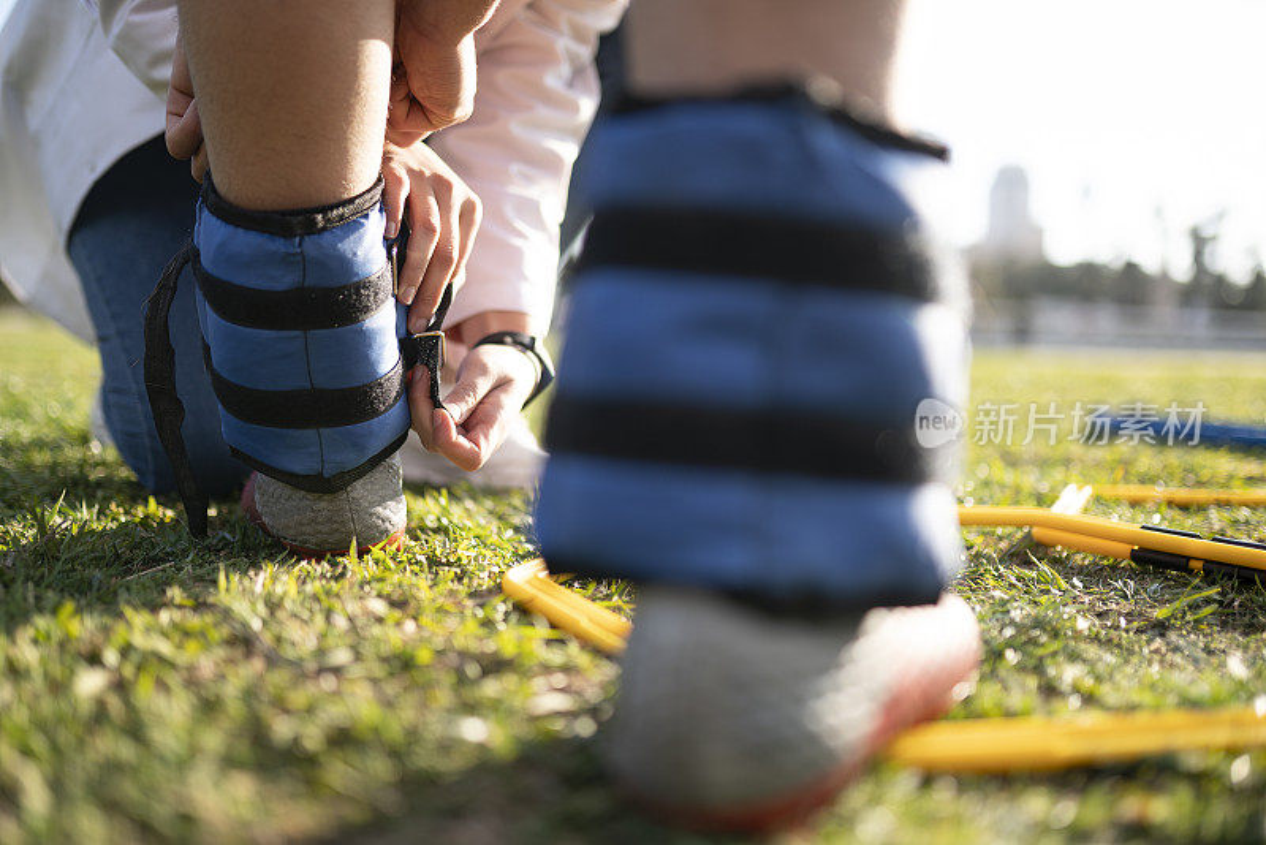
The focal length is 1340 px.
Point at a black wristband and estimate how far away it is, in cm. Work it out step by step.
Location: (530, 352)
Opposite edges: (492, 333), (551, 382)
Size in the image = sqrt((551 - 492)**2 + (382 - 333)**2) = 77 px
Actual size ~ 5.3 cm
Distance = focal length * actual size / size in the image = 1340 * 5.3 / 77 = 92.2 cm
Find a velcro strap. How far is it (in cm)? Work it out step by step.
Location: (742, 440)
Opposite edges: (549, 421), (948, 459)
Size in the image = sqrt((948 - 549)**2 + (459 - 421)**2) = 401 px
Actual size ~ 14.7 cm
Distance = focal length * actual size / size in the image = 1340 * 14.7 / 401 = 49.1 cm
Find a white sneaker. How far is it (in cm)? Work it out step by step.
Location: (774, 703)
Opposite edges: (606, 744), (980, 649)
Size in the image = sqrt((980 - 606)**2 + (744 - 649)**2) = 386 px
Actual size ~ 13.9 cm
Distance = focal length * actual size / size in the image = 1340 * 13.9 / 386 = 48.3 cm
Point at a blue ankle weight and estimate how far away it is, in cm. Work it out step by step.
Location: (755, 361)
Opposite edges: (755, 95), (760, 598)
Size in the image = sqrt((760 - 755)**2 + (598 - 95)**2) = 503 px
Actual size ~ 18.7 cm
Distance = focal length * actual size / size in the image = 1340 * 18.7 / 503 = 49.8 cm
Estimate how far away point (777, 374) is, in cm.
48.7
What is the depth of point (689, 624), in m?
0.484
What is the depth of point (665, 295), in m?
0.497
